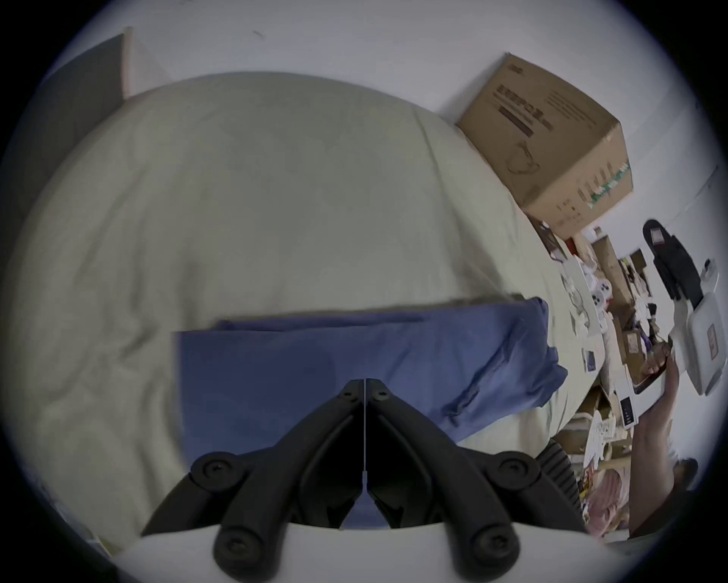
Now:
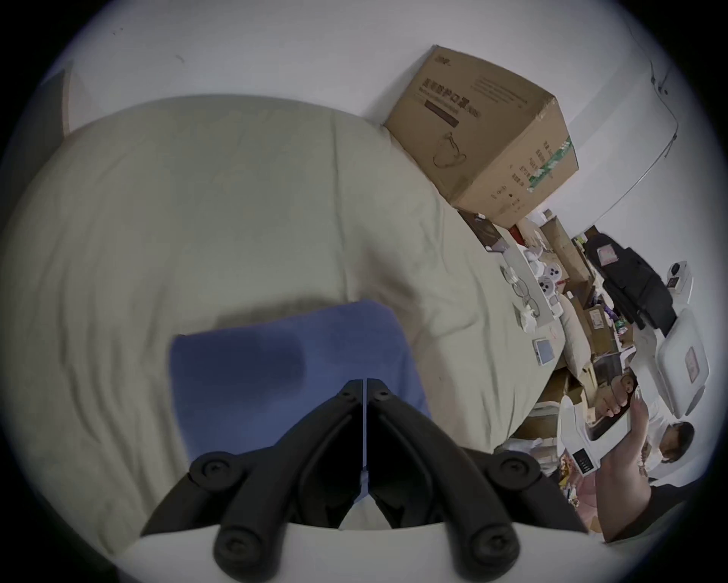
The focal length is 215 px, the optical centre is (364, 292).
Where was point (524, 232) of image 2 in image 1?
[578, 246]
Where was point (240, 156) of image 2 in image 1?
[347, 132]
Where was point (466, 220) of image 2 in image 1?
[534, 226]
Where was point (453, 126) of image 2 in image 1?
[527, 135]
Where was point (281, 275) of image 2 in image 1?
[413, 247]
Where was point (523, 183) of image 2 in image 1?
[585, 199]
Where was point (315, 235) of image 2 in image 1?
[432, 217]
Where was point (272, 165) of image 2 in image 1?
[380, 146]
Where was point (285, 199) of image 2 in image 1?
[401, 180]
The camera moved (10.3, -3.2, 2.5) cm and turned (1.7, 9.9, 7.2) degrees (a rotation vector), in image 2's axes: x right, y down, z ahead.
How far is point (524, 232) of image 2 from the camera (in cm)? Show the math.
Match in image 1: (578, 246)
Lens distortion: too large to triangulate
Estimated depth: about 86.1 cm
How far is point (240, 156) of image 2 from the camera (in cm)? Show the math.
Match in image 1: (347, 132)
Lens distortion: too large to triangulate
Estimated depth: about 30.5 cm
